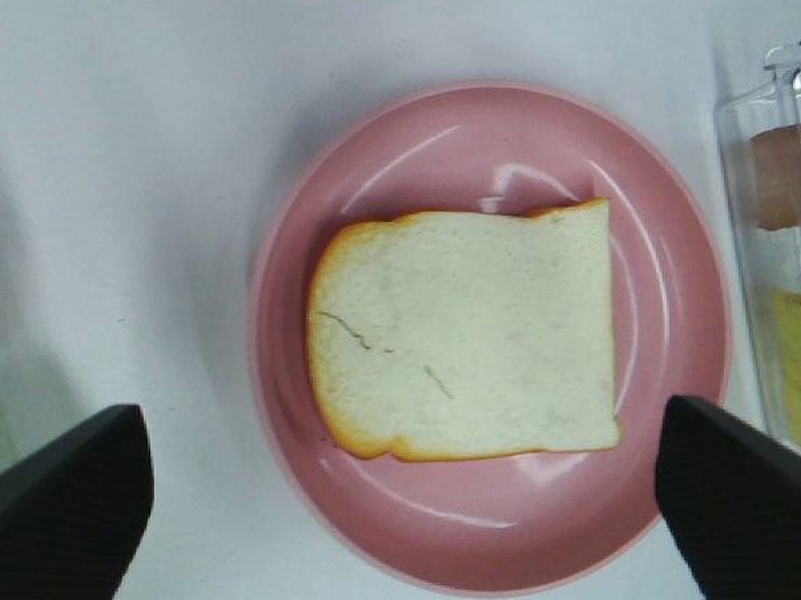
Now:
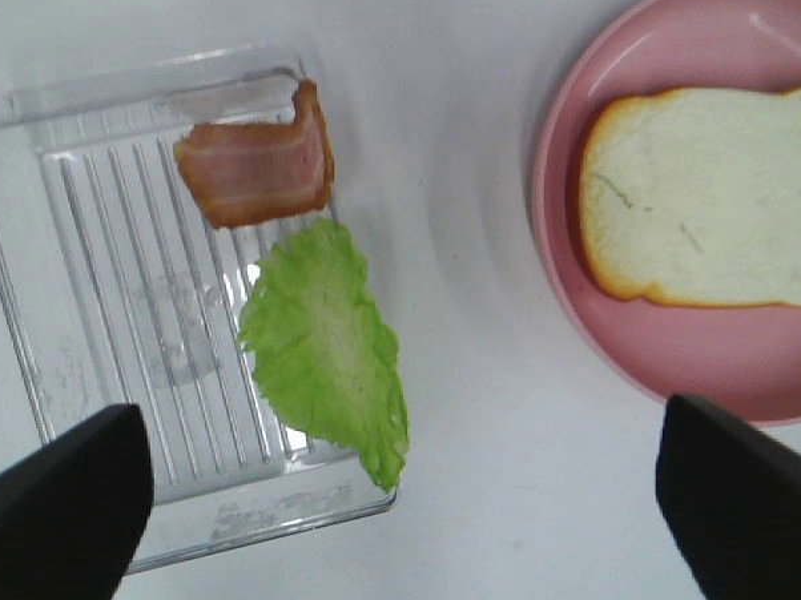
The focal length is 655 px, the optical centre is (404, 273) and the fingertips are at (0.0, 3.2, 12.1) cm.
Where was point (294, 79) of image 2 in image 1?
out of view
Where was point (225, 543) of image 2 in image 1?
out of view
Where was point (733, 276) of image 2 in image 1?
[487, 422]
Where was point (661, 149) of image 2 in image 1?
[401, 282]
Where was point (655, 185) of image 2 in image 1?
[395, 323]
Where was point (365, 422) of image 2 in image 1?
out of view
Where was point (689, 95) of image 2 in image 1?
[430, 219]
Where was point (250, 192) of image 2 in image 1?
out of view
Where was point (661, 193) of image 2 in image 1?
[403, 332]
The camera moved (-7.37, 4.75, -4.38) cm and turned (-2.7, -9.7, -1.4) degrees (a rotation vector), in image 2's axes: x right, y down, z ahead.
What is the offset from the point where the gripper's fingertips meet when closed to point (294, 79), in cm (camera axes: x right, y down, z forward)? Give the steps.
In image 1: out of view, so can't triangulate
Depth ≈ 25.8 cm
Right of the camera = (x − centre x) × depth ÷ focal length = (294 − 404) × 25.8 ÷ 655 = -4.3 cm
Down from the camera = (y − centre y) × depth ÷ focal length = (79 − 273) × 25.8 ÷ 655 = -7.6 cm
From the fingertips = (right, down, depth) − fingertips = (-4.3, -7.6, 25.8) − (0.0, 3.2, 12.1) = (-4.3, -10.8, 13.7) cm
Is that point where the fingertips would close? no
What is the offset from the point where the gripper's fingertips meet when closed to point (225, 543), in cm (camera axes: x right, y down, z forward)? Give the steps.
In image 1: out of view, so can't triangulate
Depth ≈ 27.8 cm
Right of the camera ≈ -7.5 cm
Down from the camera ≈ 11.3 cm
From the fingertips = (right, down, depth) − fingertips = (-7.5, 11.3, 27.8) − (0.0, 3.2, 12.1) = (-7.5, 8.1, 15.7) cm
Is that point where the fingertips would close? no
